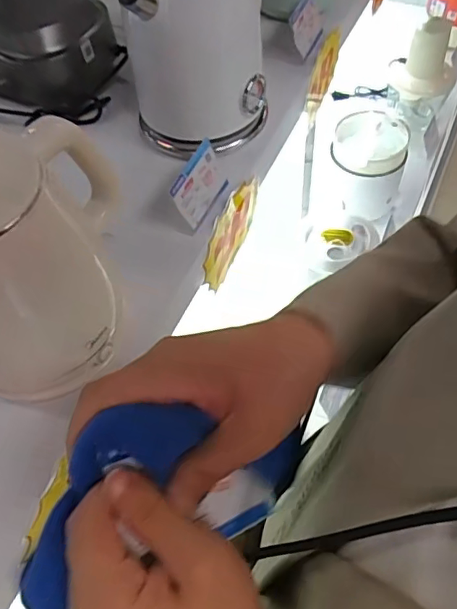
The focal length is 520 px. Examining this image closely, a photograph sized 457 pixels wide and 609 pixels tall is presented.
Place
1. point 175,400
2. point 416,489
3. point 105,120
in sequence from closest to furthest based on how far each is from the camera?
point 416,489
point 175,400
point 105,120

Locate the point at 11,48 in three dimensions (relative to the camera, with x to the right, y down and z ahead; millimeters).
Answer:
(-298, -346, 772)

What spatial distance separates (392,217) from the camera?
3.826 feet

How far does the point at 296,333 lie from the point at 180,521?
0.362ft

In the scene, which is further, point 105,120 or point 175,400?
point 105,120

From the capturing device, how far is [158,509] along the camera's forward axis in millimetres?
222

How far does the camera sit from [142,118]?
72.8 cm

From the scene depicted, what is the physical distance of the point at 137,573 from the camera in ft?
0.673

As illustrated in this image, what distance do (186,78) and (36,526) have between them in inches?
21.50

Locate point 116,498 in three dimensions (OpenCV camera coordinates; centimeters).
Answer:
(-4.9, 8.7, 22.0)

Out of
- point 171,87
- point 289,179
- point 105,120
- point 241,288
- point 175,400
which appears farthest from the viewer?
point 241,288

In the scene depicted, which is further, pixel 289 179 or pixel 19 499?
pixel 289 179

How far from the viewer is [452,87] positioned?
53.92 inches

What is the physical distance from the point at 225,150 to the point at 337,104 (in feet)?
2.789

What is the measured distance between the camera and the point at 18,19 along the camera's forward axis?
0.739 meters

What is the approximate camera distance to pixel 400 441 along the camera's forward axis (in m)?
0.226

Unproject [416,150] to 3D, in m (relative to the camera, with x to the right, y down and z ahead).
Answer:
(0.468, -0.366, 1.318)

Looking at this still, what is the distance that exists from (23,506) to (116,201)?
1.034 feet

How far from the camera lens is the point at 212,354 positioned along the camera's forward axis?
25.0 centimetres

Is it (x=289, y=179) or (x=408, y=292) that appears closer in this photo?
(x=408, y=292)

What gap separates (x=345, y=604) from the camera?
205mm

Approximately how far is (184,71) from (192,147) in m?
0.088

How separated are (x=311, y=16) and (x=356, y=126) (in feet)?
1.114
